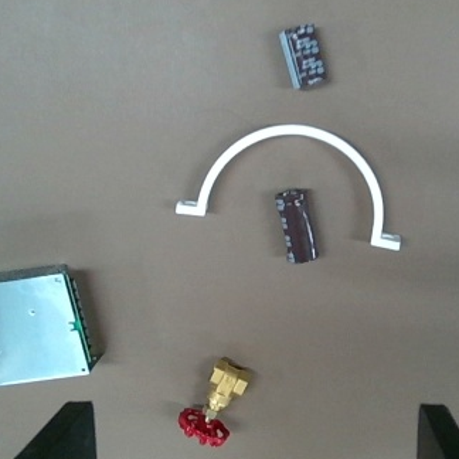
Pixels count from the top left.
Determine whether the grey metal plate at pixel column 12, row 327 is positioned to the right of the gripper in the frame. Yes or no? no
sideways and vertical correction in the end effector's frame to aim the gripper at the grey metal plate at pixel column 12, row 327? 24.0 centimeters to the left, then 5.8 centimeters down
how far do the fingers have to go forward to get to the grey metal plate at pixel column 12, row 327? 32.1 centimeters
